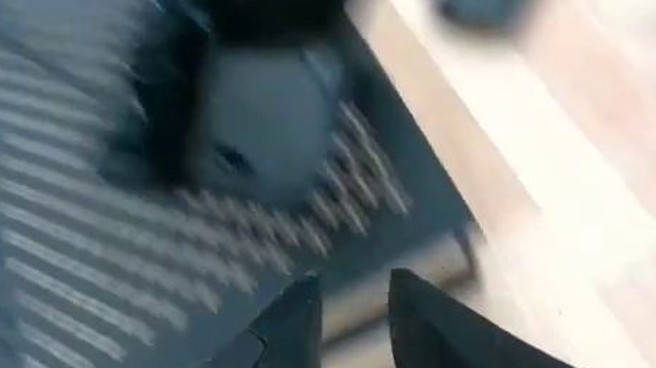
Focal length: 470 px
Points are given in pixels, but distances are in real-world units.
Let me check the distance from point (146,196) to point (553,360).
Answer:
~0.173 metres
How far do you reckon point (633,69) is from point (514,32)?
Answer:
~0.076 metres
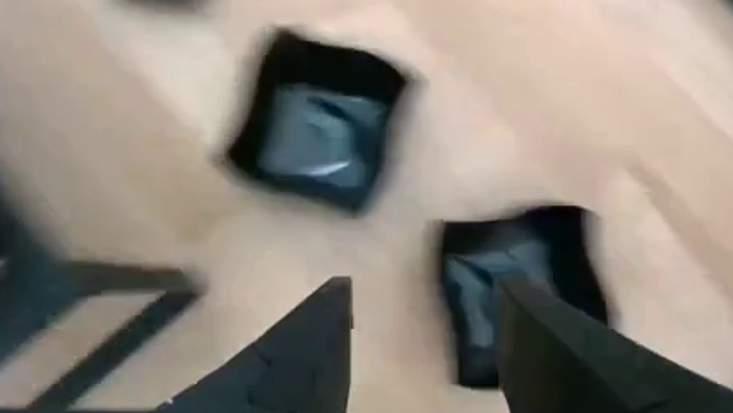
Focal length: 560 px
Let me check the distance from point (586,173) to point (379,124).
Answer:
~0.125 metres
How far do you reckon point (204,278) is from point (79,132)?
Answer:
~0.114 metres
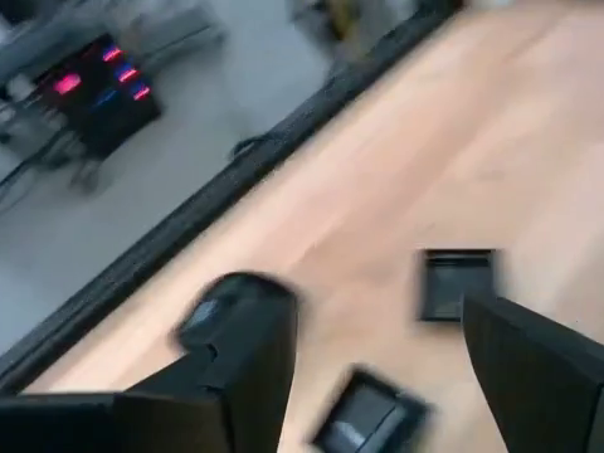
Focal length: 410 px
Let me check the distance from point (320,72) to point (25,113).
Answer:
~1.964 metres
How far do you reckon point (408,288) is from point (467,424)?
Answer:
~0.108 metres
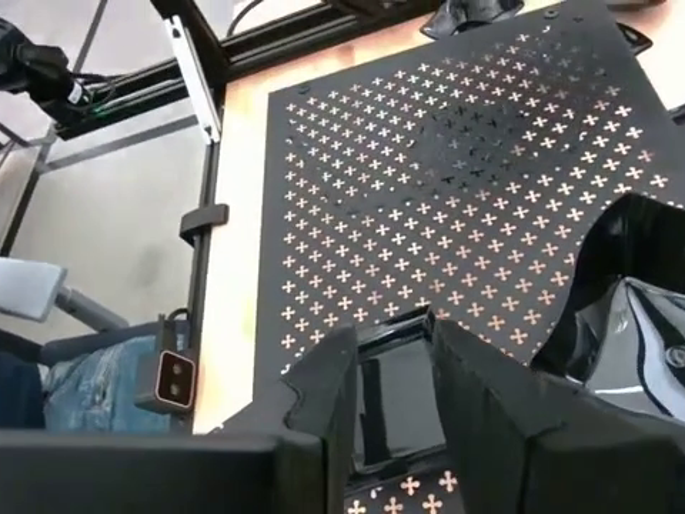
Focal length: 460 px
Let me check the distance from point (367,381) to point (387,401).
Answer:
~0.013 metres
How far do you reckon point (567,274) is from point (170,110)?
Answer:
~2.215 metres
